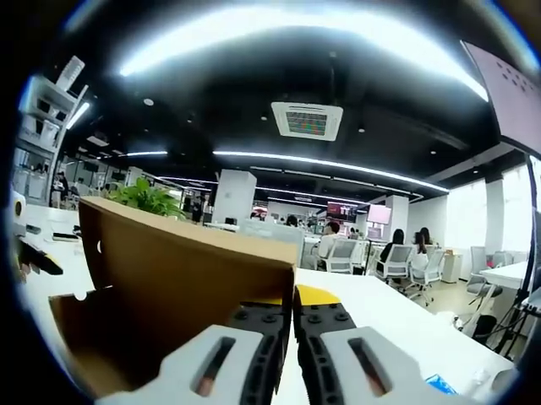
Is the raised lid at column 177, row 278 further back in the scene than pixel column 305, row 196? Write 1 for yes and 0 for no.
0
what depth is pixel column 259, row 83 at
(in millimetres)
Approx. 1887 millimetres.
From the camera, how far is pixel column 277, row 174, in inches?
Approx. 189.7 inches.
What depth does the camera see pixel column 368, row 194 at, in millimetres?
Approx. 4979 millimetres.
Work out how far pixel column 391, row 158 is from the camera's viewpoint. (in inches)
Approx. 129.5 inches.
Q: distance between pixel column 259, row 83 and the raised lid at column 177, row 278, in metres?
Approx. 2.434 metres.
